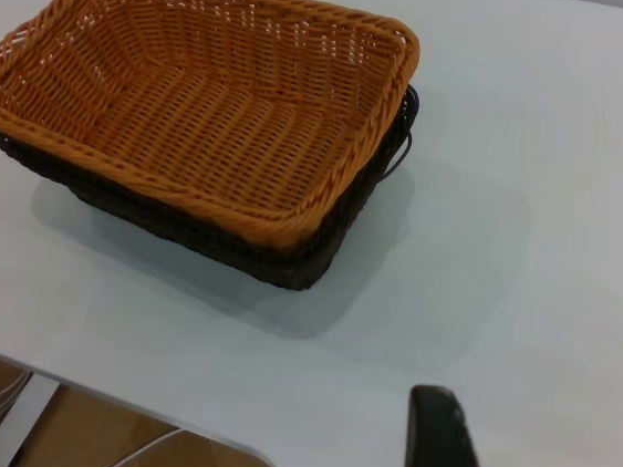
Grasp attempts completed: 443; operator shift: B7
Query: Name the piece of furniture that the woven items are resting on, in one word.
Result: Table
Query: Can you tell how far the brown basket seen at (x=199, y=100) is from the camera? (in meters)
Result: Roughly 0.606 meters.
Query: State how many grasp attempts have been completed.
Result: 443 grasp attempts
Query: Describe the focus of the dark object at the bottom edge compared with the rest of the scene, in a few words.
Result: Blurrier than the rest
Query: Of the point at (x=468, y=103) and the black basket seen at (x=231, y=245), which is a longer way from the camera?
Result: The point at (x=468, y=103).
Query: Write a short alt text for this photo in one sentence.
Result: An empty brown woven basket is stacked on a black one on a white table.
